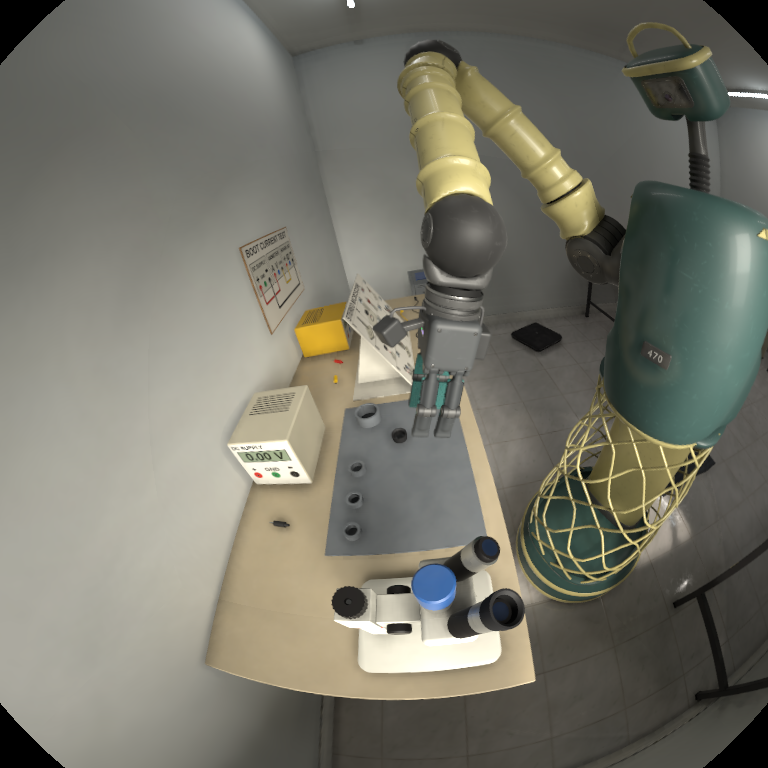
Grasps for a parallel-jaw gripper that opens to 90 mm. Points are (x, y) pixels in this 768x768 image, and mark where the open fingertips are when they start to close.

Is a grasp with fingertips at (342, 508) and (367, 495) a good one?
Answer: Yes

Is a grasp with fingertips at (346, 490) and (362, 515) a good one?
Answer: Yes

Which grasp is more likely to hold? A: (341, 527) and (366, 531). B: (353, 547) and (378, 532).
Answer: A

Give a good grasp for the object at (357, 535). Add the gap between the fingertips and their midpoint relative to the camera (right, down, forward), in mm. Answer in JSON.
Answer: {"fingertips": [[339, 540], [366, 524]], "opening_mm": 62, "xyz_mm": [-61, 292, 541]}

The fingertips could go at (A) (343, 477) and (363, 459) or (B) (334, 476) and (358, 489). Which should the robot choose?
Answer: A

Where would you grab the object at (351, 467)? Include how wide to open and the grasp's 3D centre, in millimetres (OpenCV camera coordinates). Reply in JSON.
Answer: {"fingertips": [[345, 475], [370, 464]], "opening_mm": 63, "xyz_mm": [-60, 198, 668]}

